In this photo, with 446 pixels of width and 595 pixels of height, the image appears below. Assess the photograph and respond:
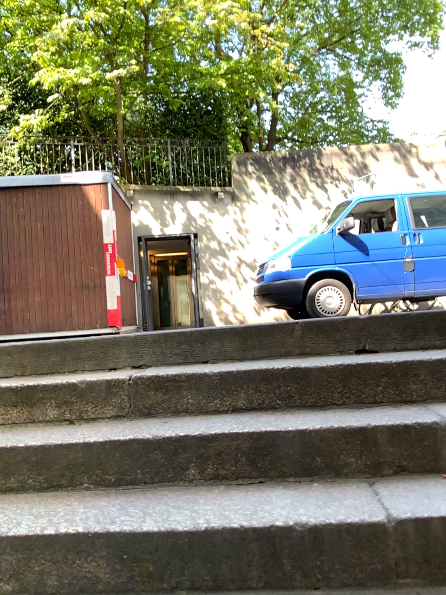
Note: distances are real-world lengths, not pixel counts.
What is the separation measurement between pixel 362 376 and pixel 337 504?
624 millimetres

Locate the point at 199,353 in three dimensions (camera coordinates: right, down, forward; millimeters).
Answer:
(-110, 262, 2246)

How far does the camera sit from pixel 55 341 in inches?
93.3

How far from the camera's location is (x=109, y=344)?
2.31 meters

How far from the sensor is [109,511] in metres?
1.43

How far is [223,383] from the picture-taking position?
75.4 inches

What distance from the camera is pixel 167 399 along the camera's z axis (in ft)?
6.33

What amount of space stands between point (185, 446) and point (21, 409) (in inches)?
30.4

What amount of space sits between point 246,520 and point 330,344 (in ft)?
3.40

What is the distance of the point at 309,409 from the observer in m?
1.85

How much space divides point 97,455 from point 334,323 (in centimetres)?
115

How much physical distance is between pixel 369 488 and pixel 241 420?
0.48 m

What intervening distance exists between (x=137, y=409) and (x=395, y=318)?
3.92 feet

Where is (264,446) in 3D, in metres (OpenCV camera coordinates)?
(0.13, 0.48, 1.59)

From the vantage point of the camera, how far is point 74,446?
166cm

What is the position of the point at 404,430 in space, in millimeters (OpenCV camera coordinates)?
(569, 424, 1559)

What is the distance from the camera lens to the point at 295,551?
1264 millimetres

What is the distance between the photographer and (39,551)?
133 centimetres
